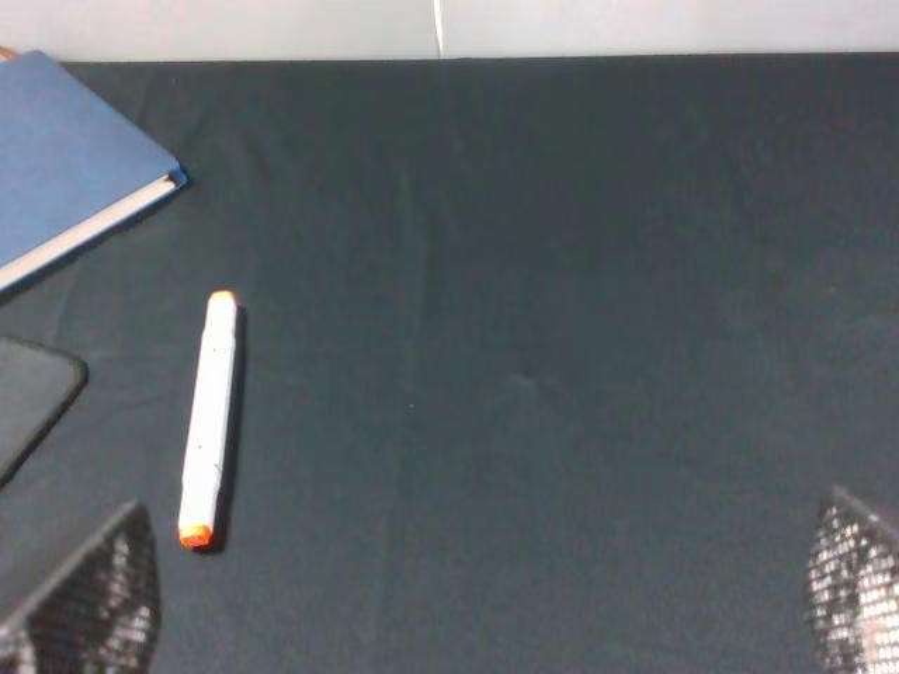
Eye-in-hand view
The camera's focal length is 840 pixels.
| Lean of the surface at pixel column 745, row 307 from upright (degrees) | 90° |
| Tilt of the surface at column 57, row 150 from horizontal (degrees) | 2° |
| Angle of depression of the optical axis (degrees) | 49° |
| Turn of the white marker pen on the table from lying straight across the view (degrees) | 86° |
